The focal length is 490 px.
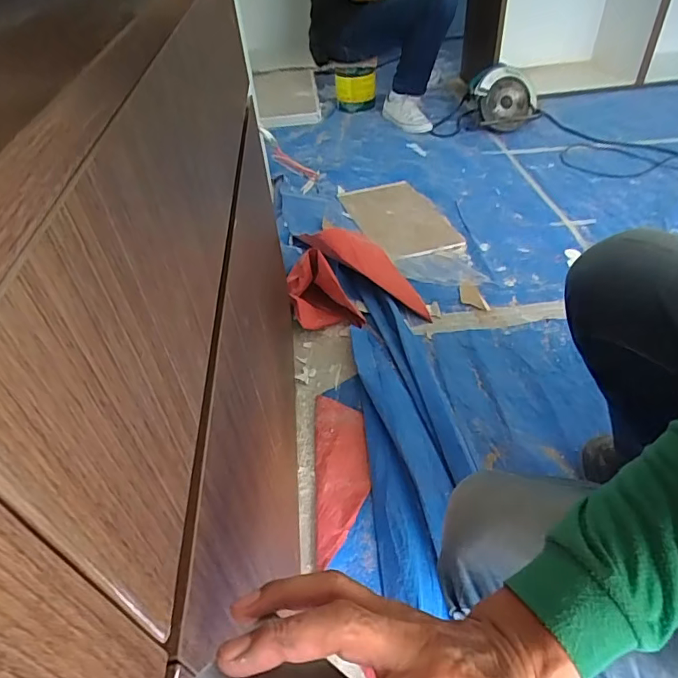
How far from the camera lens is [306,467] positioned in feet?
2.70

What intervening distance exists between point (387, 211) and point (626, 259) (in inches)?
36.92

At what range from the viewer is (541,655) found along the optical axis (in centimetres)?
27.3

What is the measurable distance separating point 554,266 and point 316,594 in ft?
3.58

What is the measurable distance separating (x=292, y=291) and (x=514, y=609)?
810 mm

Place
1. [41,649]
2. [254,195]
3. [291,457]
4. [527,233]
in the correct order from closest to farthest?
[41,649] → [291,457] → [254,195] → [527,233]

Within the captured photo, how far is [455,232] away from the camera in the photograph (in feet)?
4.20

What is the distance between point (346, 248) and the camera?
3.447ft

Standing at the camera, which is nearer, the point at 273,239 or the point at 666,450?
the point at 666,450

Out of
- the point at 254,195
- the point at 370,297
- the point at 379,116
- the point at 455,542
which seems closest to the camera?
the point at 455,542

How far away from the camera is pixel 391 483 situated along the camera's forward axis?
759mm

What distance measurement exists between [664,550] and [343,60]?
1.85 metres

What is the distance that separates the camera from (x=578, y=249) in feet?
3.95

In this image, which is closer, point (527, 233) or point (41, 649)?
point (41, 649)

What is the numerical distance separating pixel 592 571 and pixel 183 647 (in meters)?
0.23

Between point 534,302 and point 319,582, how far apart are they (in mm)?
944

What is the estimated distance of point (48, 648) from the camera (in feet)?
0.42

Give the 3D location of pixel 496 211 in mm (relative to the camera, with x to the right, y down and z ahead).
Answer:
(425, -344, 1332)

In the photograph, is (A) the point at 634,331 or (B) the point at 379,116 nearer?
(A) the point at 634,331

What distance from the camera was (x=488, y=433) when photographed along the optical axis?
32.45 inches

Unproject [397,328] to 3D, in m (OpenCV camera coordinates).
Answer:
(0.120, -0.022, 1.017)

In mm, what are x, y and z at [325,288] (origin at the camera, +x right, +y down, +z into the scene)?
(-28, -103, 1014)

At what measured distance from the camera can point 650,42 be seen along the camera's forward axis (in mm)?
1796
